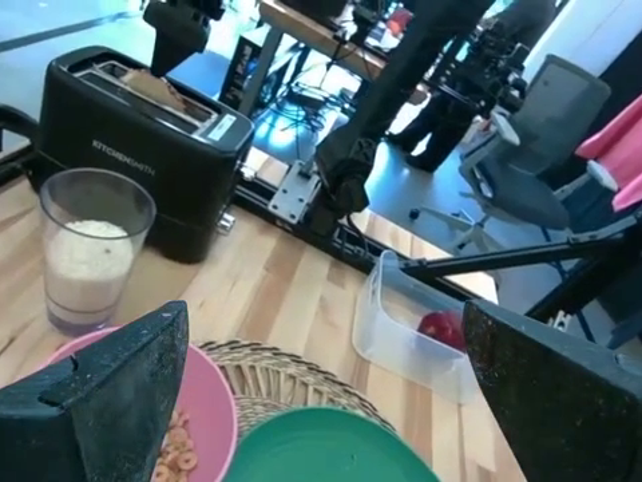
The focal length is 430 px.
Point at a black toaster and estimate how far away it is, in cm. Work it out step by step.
Pixel: (145, 141)
Endpoints: (42, 102), (229, 197)
Size in pixels = √((229 - 42)² + (197 - 102)²) = 210 px
True size ≈ 21.8 cm
Depth = focal length × true size / size in pixels = 430 × 21.8 / 210 = 44.6 cm
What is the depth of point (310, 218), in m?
0.67
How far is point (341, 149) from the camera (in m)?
0.61
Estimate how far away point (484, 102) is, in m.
1.77
